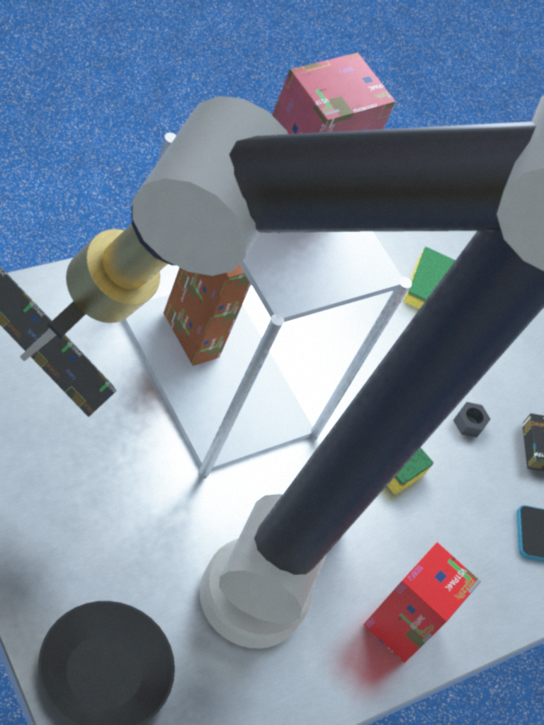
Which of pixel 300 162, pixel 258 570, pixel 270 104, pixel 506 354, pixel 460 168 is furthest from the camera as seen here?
pixel 270 104

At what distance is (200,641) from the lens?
1.369 meters

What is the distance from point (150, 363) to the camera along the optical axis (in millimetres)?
1537

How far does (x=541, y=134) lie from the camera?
2.603 feet

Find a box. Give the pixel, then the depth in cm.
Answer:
[421, 602], 133.0 cm

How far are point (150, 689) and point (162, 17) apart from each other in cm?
199.0

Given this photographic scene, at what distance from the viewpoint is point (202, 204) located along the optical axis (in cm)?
90.0

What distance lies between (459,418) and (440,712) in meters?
0.765

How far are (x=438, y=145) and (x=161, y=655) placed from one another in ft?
2.330

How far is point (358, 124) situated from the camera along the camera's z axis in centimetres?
119.1

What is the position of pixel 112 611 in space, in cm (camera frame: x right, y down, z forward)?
(-17.1, 26.6, 134.0)

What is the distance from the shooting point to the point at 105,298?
1049 mm

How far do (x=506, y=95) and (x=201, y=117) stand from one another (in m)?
2.315

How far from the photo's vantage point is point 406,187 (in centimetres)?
84.2

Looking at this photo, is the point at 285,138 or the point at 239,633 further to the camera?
the point at 239,633

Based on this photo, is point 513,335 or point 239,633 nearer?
point 513,335

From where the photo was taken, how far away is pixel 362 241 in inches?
51.76

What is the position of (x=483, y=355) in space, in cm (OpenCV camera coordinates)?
(15.7, -0.6, 93.4)
